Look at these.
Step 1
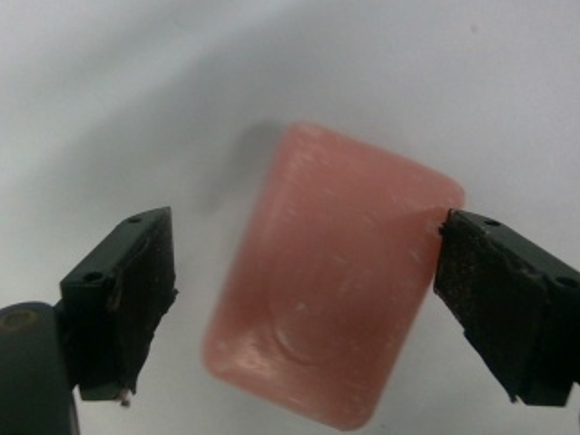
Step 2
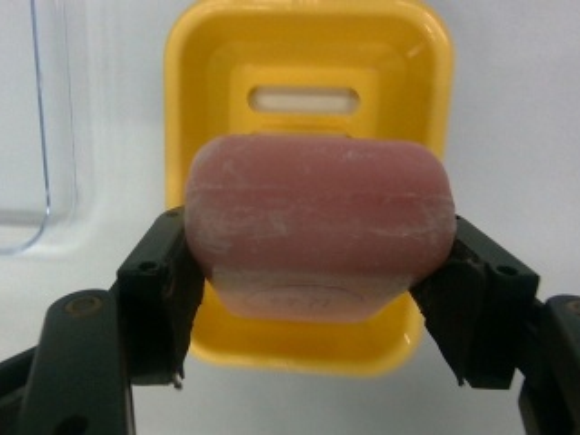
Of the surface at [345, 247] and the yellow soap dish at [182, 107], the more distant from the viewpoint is the yellow soap dish at [182, 107].
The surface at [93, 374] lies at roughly 5 cm from the camera.
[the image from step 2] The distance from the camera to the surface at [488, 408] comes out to 19 cm.
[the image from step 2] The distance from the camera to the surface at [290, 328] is 16 cm.
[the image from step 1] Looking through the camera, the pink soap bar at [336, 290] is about 11 cm away.
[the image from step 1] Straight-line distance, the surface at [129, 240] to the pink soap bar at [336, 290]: 5 cm.
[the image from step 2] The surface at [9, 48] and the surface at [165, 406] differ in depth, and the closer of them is the surface at [9, 48].
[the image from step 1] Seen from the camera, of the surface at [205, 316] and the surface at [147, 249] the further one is the surface at [205, 316].
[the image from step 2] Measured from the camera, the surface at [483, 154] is 16 cm away.
